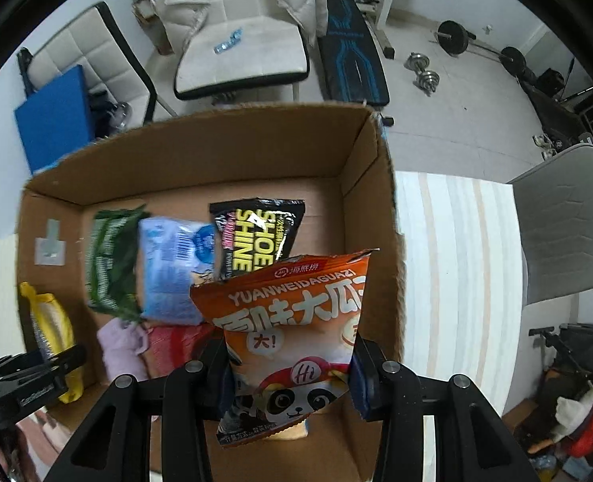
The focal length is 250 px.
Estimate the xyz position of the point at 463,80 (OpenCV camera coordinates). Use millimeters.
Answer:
(973, -961, 954)

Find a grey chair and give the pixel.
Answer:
(564, 225)

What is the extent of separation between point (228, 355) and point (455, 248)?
219mm

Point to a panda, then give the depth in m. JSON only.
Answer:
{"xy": [294, 337], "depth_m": 0.080}

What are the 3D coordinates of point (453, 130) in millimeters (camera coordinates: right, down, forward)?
(747, -541, 916)

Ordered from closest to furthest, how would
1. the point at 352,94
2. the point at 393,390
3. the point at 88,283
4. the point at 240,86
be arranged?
1. the point at 393,390
2. the point at 88,283
3. the point at 240,86
4. the point at 352,94

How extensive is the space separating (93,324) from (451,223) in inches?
15.31

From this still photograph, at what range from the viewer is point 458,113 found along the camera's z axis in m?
0.928

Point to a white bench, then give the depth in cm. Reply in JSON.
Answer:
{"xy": [246, 62], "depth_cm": 53.4}

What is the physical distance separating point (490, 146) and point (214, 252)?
1.404m

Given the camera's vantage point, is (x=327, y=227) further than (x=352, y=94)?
No

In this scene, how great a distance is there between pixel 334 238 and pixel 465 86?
1.503 m

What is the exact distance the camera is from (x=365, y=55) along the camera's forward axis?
0.801 metres

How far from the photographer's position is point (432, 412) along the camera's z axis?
5.9cm

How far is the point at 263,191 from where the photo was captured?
199 millimetres

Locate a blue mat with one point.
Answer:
(55, 122)

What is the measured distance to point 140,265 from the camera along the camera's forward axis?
0.632 feet

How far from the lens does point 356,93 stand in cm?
83.5

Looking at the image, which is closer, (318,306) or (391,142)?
(318,306)

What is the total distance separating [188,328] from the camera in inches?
6.99

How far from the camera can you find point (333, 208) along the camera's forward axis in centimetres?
19.7
